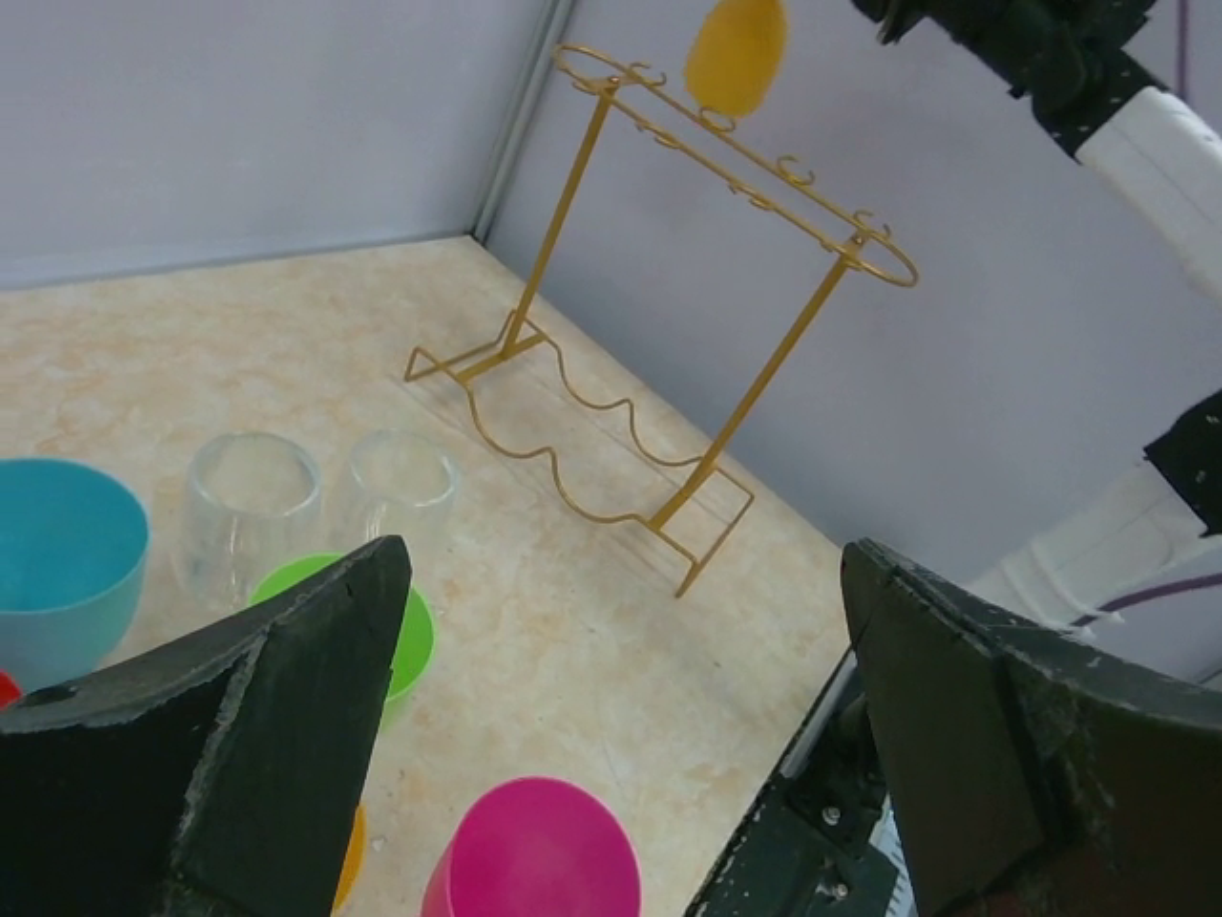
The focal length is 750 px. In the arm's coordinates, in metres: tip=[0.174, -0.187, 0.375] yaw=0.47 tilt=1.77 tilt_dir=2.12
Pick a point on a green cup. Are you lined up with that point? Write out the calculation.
Green cup: at (409, 673)
Spot straight below the gripper: below the image
Error right in the image ≈ -0.022 m
Error up in the image ≈ 0.103 m
Image right, in the arm's axes = (cos(yaw), sin(yaw)) = (cos(0.47), sin(0.47)) = (0.892, 0.453)
Image up, in the arm's axes = (-sin(yaw), cos(yaw)) = (-0.453, 0.892)
Move = error right · image right + error up · image up = -0.022 · (0.892, 0.453) + 0.103 · (-0.453, 0.892) = (-0.066, 0.082) m
Target = tip + move = (0.174, -0.187) + (-0.066, 0.082) = (0.108, -0.105) m
Distance to move = √((-0.066)² + 0.082²) = 0.105 m
Lined up (within 0.02 m)? 0.105 ≥ 0.02, so no
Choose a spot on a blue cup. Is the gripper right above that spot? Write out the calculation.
Blue cup: at (73, 526)
Spot straight below the gripper: below the image
Error right in the image ≈ -0.189 m
Error up in the image ≈ 0.147 m
Image right, in the arm's axes = (cos(yaw), sin(yaw)) = (cos(0.47), sin(0.47)) = (0.892, 0.453)
Image up, in the arm's axes = (-sin(yaw), cos(yaw)) = (-0.453, 0.892)
Move = error right · image right + error up · image up = -0.189 · (0.892, 0.453) + 0.147 · (-0.453, 0.892) = (-0.235, 0.046) m
Target = tip + move = (0.174, -0.187) + (-0.235, 0.046) = (-0.061, -0.141) m
Distance to move = √((-0.235)² + 0.046²) = 0.239 m
Lined up (within 0.02 m)? 0.239 ≥ 0.02, so no
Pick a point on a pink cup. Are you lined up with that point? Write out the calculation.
Pink cup: at (537, 849)
Spot straight below the gripper: below the image
Error right in the image ≈ 0.057 m
Error up in the image ≈ 0.055 m
Image right, in the arm's axes = (cos(yaw), sin(yaw)) = (cos(0.47), sin(0.47)) = (0.892, 0.453)
Image up, in the arm's axes = (-sin(yaw), cos(yaw)) = (-0.453, 0.892)
Move = error right · image right + error up · image up = 0.057 · (0.892, 0.453) + 0.055 · (-0.453, 0.892) = (0.026, 0.075) m
Target = tip + move = (0.174, -0.187) + (0.026, 0.075) = (0.200, -0.112) m
Distance to move = √(0.026² + 0.075²) = 0.079 m
Lined up (within 0.02 m)? 0.079 ≥ 0.02, so no
